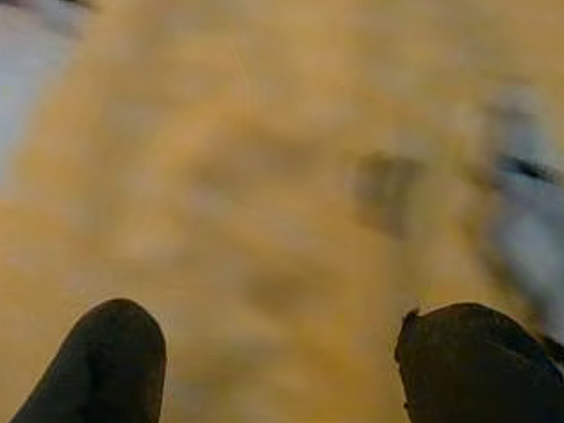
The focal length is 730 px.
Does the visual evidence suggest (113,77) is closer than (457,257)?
No

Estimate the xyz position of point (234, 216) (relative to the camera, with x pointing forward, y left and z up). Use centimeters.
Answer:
(25.7, 1.7, -0.2)

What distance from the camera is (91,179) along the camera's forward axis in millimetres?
266

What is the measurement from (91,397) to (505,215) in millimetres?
189

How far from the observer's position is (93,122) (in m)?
0.276

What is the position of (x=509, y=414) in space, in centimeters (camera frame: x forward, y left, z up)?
(7.4, -2.3, -2.1)

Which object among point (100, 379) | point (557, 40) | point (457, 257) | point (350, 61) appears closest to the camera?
point (100, 379)

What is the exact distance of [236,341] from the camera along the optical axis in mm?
247

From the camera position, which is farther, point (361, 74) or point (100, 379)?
point (361, 74)

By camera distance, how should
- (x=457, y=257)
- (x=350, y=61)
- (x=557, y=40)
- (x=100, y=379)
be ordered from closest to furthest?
(x=100, y=379) < (x=457, y=257) < (x=350, y=61) < (x=557, y=40)

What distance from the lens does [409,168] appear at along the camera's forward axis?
0.822ft

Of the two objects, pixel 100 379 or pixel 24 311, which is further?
pixel 24 311

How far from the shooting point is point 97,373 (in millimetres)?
79

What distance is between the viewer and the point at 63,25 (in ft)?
1.589

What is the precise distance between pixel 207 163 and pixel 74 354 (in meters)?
0.183

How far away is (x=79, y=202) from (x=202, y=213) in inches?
1.83

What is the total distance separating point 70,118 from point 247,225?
0.278ft

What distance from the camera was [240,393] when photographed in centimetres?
24.2

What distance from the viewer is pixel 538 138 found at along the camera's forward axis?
0.820 feet

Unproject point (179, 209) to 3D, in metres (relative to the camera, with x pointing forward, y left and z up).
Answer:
(0.260, 0.037, 0.000)

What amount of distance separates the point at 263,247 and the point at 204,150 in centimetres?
4.2

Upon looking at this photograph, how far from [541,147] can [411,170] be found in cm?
4.3

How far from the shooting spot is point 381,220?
24.5 centimetres
